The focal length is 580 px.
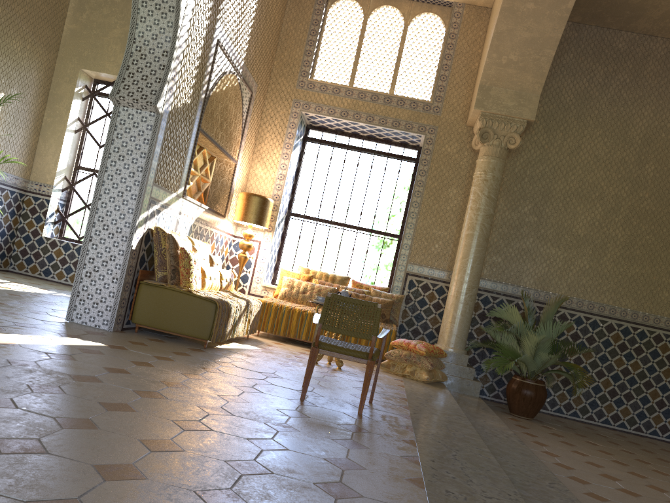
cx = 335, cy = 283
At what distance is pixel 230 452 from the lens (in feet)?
13.0

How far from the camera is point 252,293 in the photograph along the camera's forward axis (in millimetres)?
12947

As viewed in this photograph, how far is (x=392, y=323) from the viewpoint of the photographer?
12.1m

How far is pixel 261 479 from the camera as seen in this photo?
11.8ft

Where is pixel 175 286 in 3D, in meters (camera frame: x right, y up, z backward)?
(-2.33, -0.04, -8.47)

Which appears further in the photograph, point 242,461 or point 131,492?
point 242,461

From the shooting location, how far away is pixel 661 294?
12171mm

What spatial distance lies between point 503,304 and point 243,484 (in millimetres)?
9956

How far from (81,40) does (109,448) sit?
504 inches

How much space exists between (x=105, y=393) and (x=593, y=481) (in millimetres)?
5799

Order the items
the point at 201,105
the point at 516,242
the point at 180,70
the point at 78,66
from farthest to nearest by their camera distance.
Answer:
the point at 78,66 → the point at 516,242 → the point at 201,105 → the point at 180,70

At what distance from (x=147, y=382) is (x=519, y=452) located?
442 centimetres

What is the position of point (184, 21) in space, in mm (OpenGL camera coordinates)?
(-2130, 3696, -8182)

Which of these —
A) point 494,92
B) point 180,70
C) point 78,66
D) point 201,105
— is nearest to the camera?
point 180,70

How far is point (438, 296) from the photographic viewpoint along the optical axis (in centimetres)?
1258

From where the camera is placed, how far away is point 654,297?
1218cm

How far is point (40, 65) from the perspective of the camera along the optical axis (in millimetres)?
13041

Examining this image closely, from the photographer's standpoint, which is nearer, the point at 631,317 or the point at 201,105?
the point at 201,105

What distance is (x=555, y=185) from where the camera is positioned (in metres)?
12.4

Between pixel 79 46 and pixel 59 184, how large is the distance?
3221 millimetres

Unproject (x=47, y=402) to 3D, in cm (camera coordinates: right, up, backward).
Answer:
(-208, -86, -419)

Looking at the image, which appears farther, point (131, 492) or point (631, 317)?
point (631, 317)

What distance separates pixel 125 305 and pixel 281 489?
5593 millimetres
